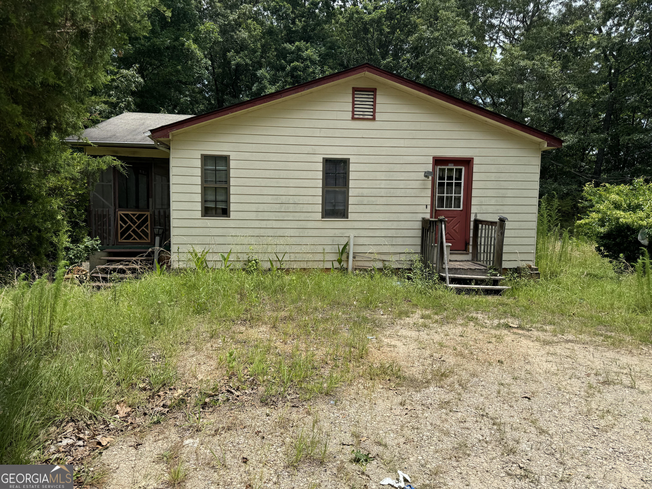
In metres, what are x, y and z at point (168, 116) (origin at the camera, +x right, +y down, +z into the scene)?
(-4.94, -4.02, 12.54)

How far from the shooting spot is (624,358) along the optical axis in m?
4.53

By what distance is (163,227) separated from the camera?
11.0 metres

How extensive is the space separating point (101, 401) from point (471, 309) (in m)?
5.21

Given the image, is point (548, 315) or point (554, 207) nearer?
point (548, 315)

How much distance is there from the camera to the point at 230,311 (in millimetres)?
5363

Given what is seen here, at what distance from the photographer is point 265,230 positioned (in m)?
8.51

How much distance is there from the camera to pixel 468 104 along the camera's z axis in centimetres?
819

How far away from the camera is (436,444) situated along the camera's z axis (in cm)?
287

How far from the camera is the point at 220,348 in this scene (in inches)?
167

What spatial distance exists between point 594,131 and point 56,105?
75.5 feet

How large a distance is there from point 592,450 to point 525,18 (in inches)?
1036

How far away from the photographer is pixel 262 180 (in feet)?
27.6

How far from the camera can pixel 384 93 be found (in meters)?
8.47

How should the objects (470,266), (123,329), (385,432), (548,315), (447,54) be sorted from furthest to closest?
(447,54) > (470,266) > (548,315) > (123,329) > (385,432)

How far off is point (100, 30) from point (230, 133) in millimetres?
5337

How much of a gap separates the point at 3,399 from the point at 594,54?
2514cm

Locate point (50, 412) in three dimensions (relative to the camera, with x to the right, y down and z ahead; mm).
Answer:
(-1981, 1206, 2877)

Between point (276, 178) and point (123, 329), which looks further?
point (276, 178)

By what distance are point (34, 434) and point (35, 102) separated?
7.69 feet

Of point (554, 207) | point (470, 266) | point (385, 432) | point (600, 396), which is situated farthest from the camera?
point (554, 207)

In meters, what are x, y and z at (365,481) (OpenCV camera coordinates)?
(0.24, 1.47, 2.48)

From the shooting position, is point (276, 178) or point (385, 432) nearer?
point (385, 432)
